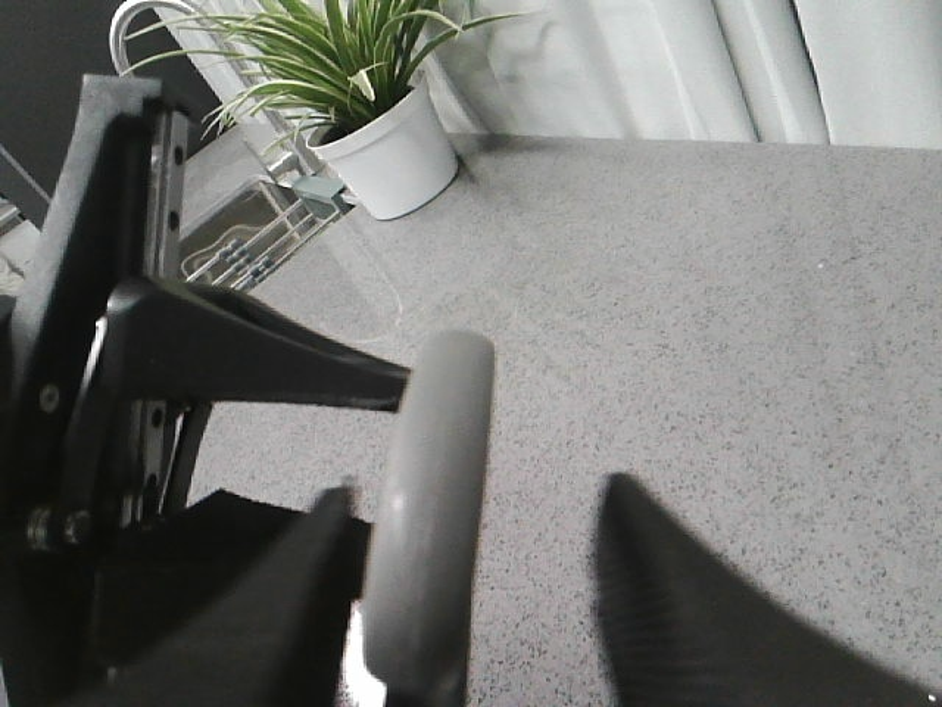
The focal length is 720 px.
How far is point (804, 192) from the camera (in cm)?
60.6
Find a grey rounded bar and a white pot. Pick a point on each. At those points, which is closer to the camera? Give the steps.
Grey rounded bar: pixel (420, 516), depth ≈ 7.7 cm
White pot: pixel (386, 148), depth ≈ 93.5 cm
Comparison: 7.7 < 93.5
Closer to the camera: grey rounded bar
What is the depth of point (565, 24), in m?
0.786
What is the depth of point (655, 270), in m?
0.621
